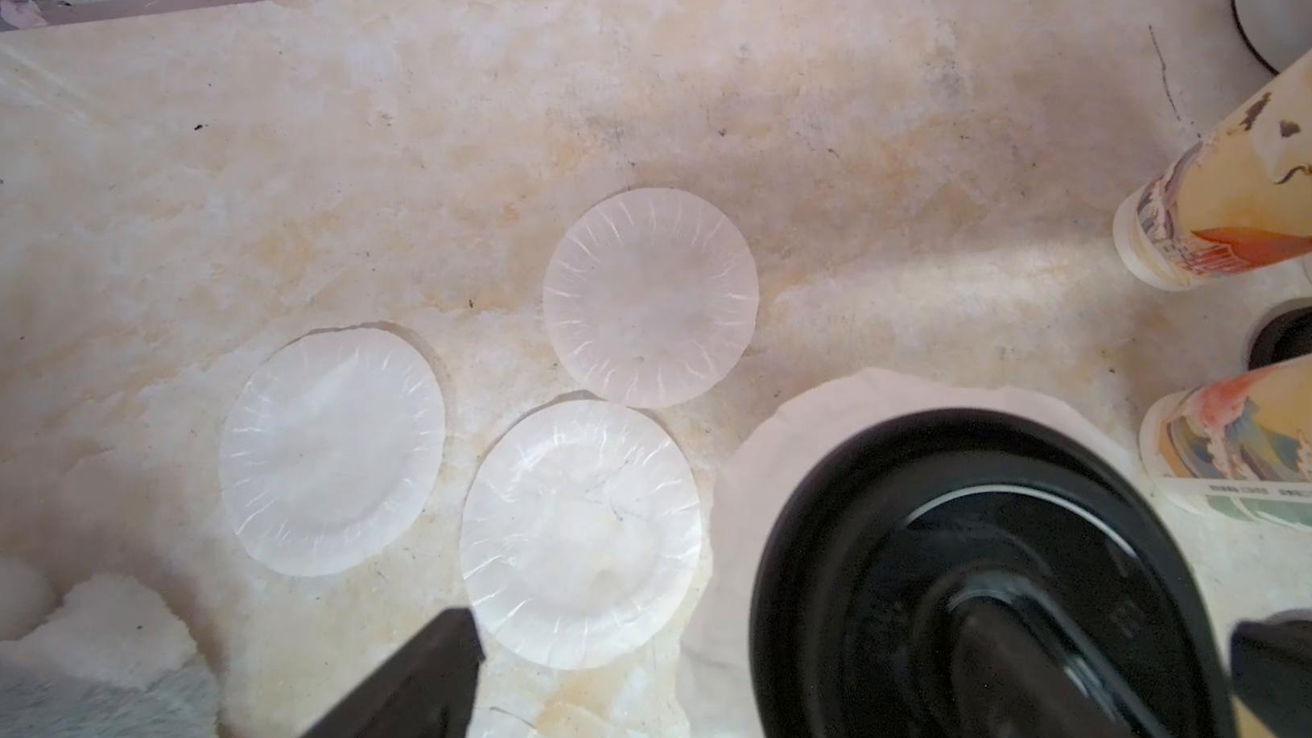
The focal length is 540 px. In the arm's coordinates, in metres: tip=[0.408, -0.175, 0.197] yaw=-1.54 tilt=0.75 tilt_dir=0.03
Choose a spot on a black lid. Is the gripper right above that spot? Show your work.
Black lid: at (864, 594)
Where the gripper would land: (710, 623)
Gap right in the image ≈ 0.027 m
Gap up in the image ≈ 0.006 m
Image right, in the arm's axes = (cos(yaw), sin(yaw)) = (cos(-1.54), sin(-1.54)) = (0.031, -1.000)
Image up, in the arm's axes = (-sin(yaw), cos(yaw)) = (1.000, 0.031)
Move = gap right · image right + gap up · image up = 0.027 · (0.031, -1.000) + 0.006 · (1.000, 0.031) = (0.007, -0.027) m
Target = tip + move = (0.408, -0.175) + (0.007, -0.027) = (0.415, -0.202) m
Distance to move = √(0.007² + (-0.027)²) = 0.028 m
Lined up (within 0.02 m)? 0.028 ≥ 0.02, so no
